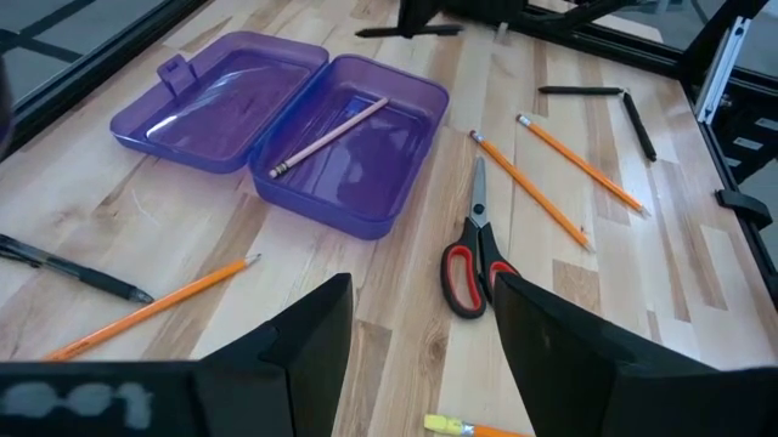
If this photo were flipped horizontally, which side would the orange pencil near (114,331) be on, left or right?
right
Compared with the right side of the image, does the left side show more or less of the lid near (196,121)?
more
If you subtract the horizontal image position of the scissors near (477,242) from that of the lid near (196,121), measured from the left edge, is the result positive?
no
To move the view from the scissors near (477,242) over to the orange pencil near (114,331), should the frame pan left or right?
left
